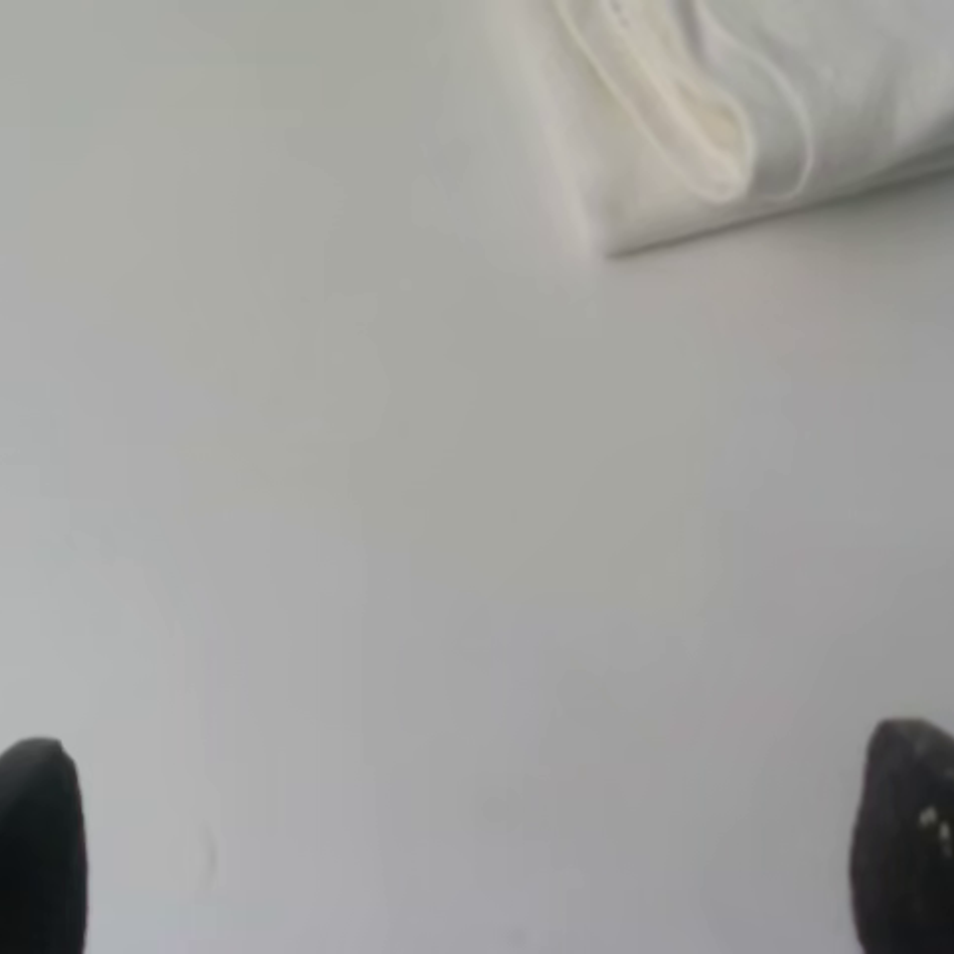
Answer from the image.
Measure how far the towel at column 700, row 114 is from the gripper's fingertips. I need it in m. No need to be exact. 0.33
